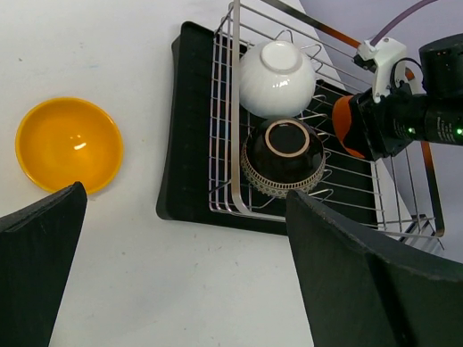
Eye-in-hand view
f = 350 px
### From the tips of the fingers, how far forward along the approach axis is the white bowl at pixel [277, 80]?
The white bowl at pixel [277, 80]: 28 cm.

### sideways move needed to align with the yellow-orange bowl at pixel [68, 140]?
Maybe 15 cm to the left.

### Determine if the end effector, advanced 10 cm along its pointing direction, would still be short of the yellow-orange bowl at pixel [68, 140]. (yes/no)
yes

